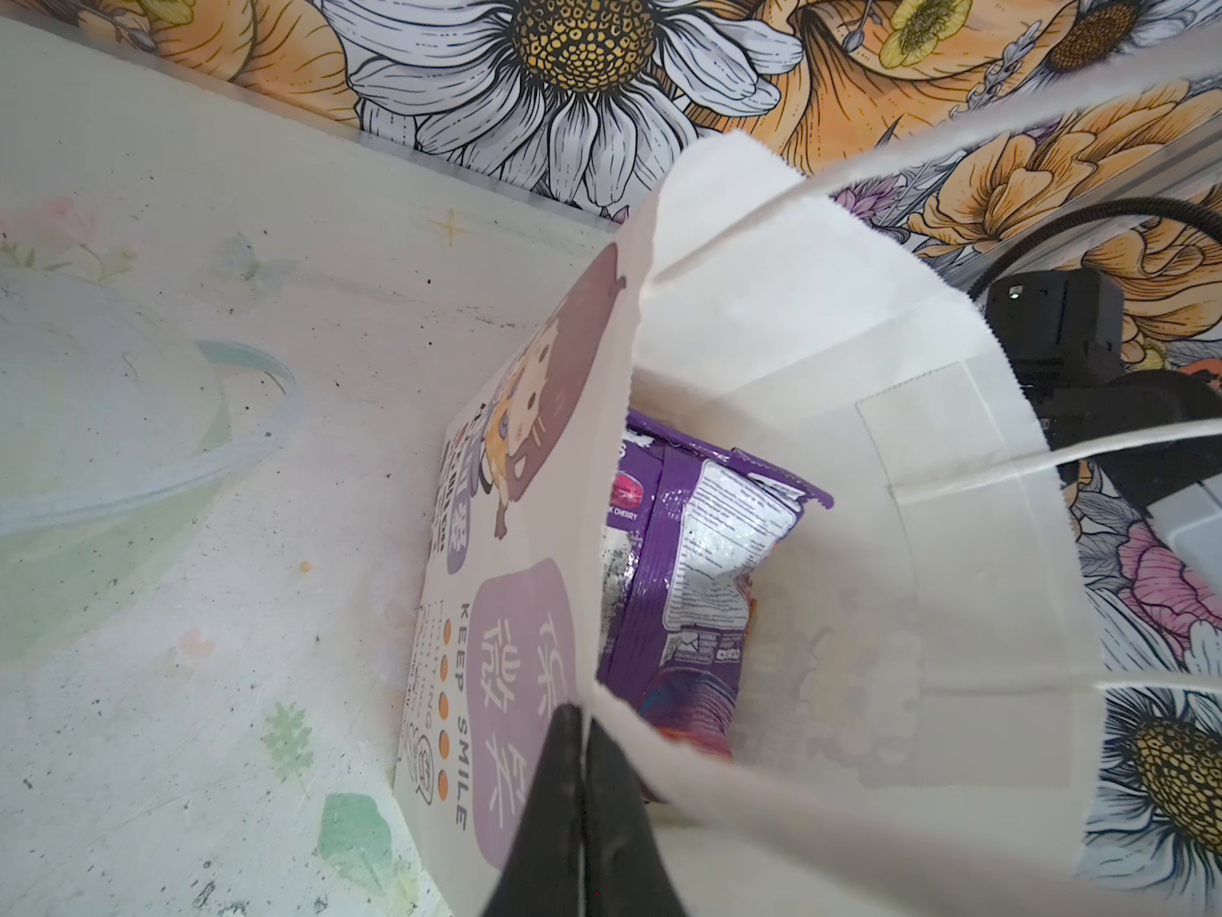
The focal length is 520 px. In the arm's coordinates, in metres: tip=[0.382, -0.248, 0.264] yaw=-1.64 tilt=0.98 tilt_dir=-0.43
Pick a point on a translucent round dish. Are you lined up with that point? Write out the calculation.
Translucent round dish: at (69, 476)
Where the gripper would land, going straight down: (502, 727)
Error right in the image ~ -0.165 m
Error up in the image ~ 0.103 m
Image right, in the arm's axes = (cos(yaw), sin(yaw)) = (cos(-1.64), sin(-1.64)) = (-0.069, -0.998)
Image up, in the arm's axes = (-sin(yaw), cos(yaw)) = (0.998, -0.069)
Move = error right * image right + error up * image up = -0.165 * (-0.069, -0.998) + 0.103 * (0.998, -0.069) = (0.114, 0.158) m
New position = tip + move = (0.382, -0.248) + (0.114, 0.158) = (0.496, -0.090) m
Distance to move = sqrt(0.114**2 + 0.158**2) = 0.195 m
Lined up (within 0.02 m)? 0.195 >= 0.02, so no
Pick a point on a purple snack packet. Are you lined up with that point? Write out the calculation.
Purple snack packet: at (696, 556)
Where the gripper would land, going straight down: (502, 727)
Error right in the image ~ 0.078 m
Error up in the image ~ 0.049 m
Image right, in the arm's axes = (cos(yaw), sin(yaw)) = (cos(-1.64), sin(-1.64)) = (-0.069, -0.998)
Image up, in the arm's axes = (-sin(yaw), cos(yaw)) = (0.998, -0.069)
Move = error right * image right + error up * image up = 0.078 * (-0.069, -0.998) + 0.049 * (0.998, -0.069) = (0.044, -0.081) m
New position = tip + move = (0.382, -0.248) + (0.044, -0.081) = (0.426, -0.329) m
Distance to move = sqrt(0.044**2 + (-0.081)**2) = 0.092 m
Lined up (within 0.02 m)? 0.092 >= 0.02, so no
